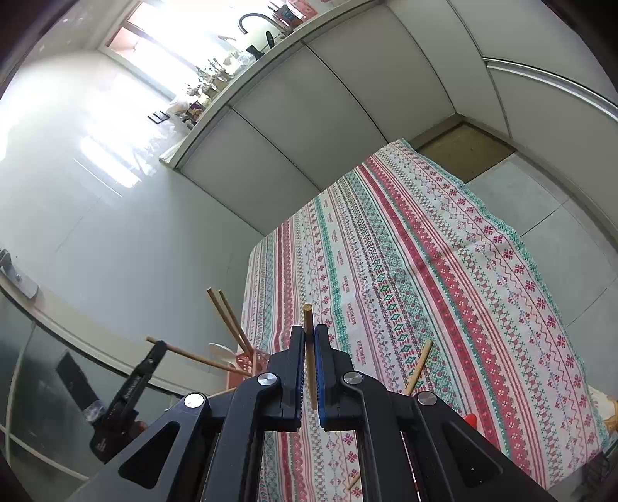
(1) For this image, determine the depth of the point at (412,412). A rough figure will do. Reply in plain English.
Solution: The point at (412,412) sits 6 cm from the camera.
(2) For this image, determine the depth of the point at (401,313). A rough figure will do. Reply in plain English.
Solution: The point at (401,313) sits 33 cm from the camera.
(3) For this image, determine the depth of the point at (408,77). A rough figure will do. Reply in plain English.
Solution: The point at (408,77) sits 70 cm from the camera.
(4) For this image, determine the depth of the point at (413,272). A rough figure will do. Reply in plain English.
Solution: The point at (413,272) sits 35 cm from the camera.
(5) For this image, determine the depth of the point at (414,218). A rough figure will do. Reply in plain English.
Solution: The point at (414,218) sits 40 cm from the camera.
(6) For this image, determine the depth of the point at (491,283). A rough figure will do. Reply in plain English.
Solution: The point at (491,283) sits 25 cm from the camera.
